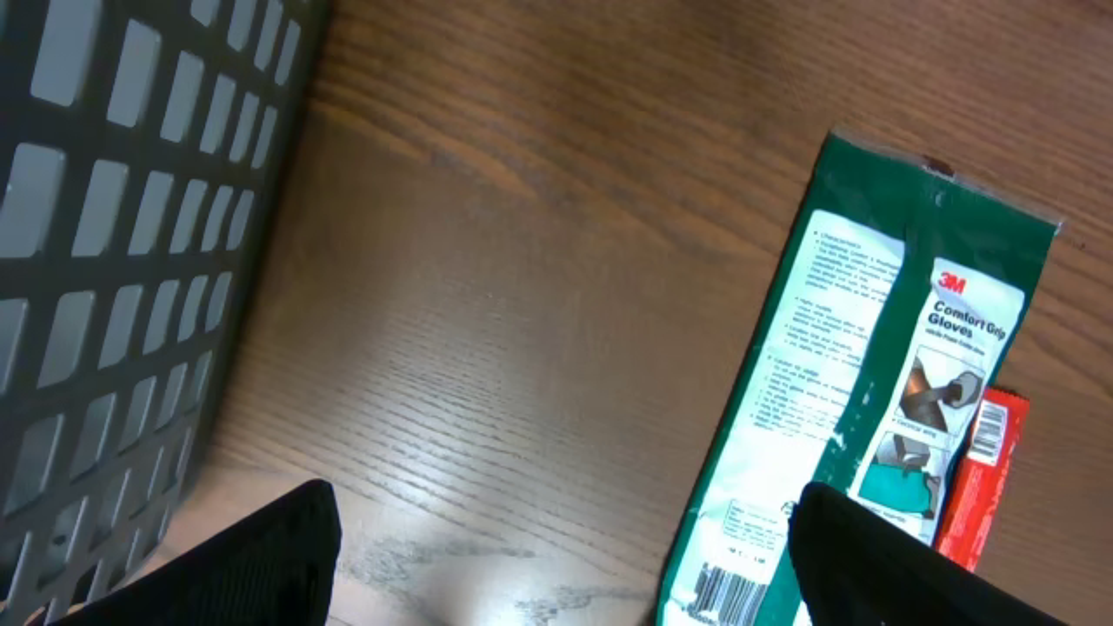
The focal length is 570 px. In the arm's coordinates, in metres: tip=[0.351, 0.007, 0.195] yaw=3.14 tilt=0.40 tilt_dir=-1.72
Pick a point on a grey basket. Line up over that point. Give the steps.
Grey basket: pixel (152, 86)
Spot straight below the gripper: (535, 352)
Offset right in the picture ≈ -0.106 m
Offset up in the picture ≈ 0.091 m
Picture right, in the arm's axes = (cos(yaw), sin(yaw)) = (cos(3.14), sin(3.14)) = (-1.000, 0.002)
Picture up, in the arm's axes = (-sin(yaw), cos(yaw)) = (-0.002, -1.000)
Move = offset right * picture right + offset up * picture up = -0.106 * (-1.000, 0.002) + 0.091 * (-0.002, -1.000) = (0.106, -0.091) m
New position = tip + move = (0.351, 0.007) + (0.106, -0.091) = (0.457, -0.084) m
Distance to move = sqrt(0.106^2 + (-0.091)^2) = 0.140 m
Already lined up (within 0.02 m)? 0.140 >= 0.02, so no
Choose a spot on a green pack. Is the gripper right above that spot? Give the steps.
Green pack: pixel (906, 279)
Spot straight below the gripper: (535, 352)
Offset right in the picture ≈ 0.192 m
Offset up in the picture ≈ 0.040 m
Picture right, in the arm's axes = (cos(yaw), sin(yaw)) = (cos(3.14), sin(3.14)) = (-1.000, 0.002)
Picture up, in the arm's axes = (-sin(yaw), cos(yaw)) = (-0.002, -1.000)
Move = offset right * picture right + offset up * picture up = 0.192 * (-1.000, 0.002) + 0.040 * (-0.002, -1.000) = (-0.192, -0.040) m
New position = tip + move = (0.351, 0.007) + (-0.192, -0.040) = (0.159, -0.033) m
Distance to move = sqrt((-0.192)^2 + (-0.040)^2) = 0.196 m
Lined up (within 0.02 m)? 0.196 >= 0.02, so no
